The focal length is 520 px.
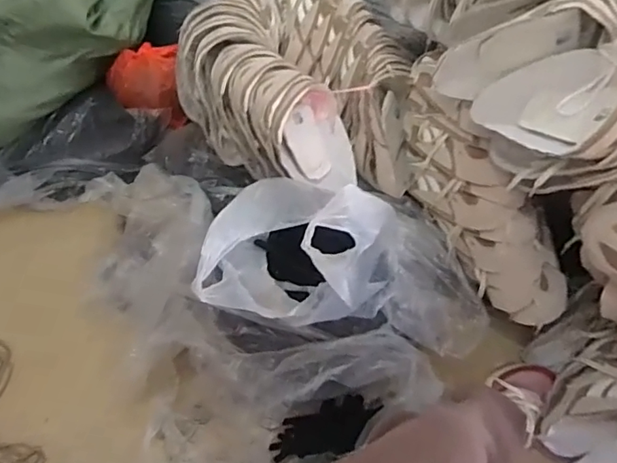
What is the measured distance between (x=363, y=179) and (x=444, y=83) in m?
0.230

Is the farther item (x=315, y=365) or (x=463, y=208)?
(x=463, y=208)

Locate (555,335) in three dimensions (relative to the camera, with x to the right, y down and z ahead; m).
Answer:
(0.428, 0.181, 0.992)

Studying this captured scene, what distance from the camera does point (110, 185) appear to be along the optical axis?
42.34 inches

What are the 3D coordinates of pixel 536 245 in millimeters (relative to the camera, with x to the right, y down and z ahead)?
(355, 20, 883)

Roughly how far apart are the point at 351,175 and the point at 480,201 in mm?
216

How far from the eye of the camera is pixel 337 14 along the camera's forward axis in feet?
3.295

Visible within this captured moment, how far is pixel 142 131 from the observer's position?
1.066 metres

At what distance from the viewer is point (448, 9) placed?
949 millimetres

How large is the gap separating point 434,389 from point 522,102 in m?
0.443

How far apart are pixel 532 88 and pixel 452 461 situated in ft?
1.755

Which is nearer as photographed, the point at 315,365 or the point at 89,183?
the point at 315,365

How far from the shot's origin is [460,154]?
0.890 meters

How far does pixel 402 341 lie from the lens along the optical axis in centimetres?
83.7

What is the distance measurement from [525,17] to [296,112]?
0.364 meters

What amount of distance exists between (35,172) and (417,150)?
783mm

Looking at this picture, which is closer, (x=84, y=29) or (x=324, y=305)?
(x=324, y=305)

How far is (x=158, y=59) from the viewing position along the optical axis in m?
1.066

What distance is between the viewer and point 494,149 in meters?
0.841

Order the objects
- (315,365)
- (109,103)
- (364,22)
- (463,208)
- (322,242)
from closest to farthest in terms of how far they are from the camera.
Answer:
(322,242) → (315,365) → (463,208) → (364,22) → (109,103)

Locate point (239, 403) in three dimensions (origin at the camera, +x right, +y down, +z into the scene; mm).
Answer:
(-112, 272, 830)

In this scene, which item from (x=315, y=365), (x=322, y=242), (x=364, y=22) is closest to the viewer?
(x=322, y=242)

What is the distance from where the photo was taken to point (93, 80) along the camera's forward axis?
1096 millimetres
